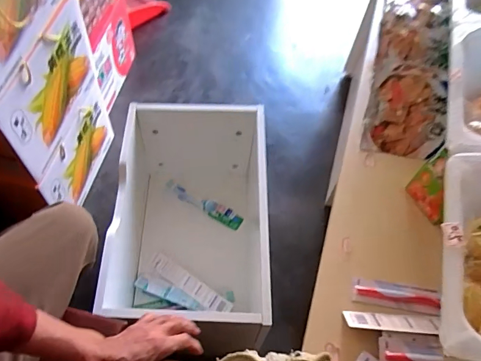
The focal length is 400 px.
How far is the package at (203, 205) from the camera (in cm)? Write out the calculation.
Edges: (166, 185), (241, 224)
Real size: about 21.9 cm
Size in the image = sqrt((241 - 166)^2 + (224 - 185)^2) = 85 px
Distance from the camera = focal length * real size / size in the image = 400 * 21.9 / 85 = 103.1 cm
